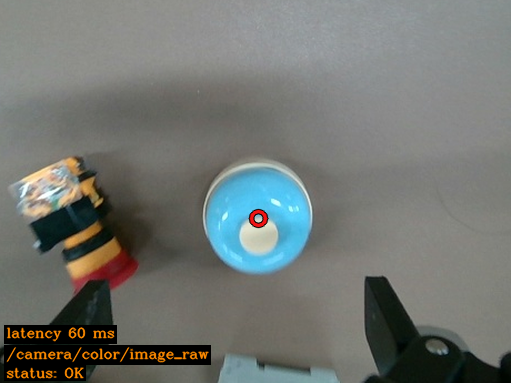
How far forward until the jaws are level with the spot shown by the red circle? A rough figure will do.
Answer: Approximately 6 cm
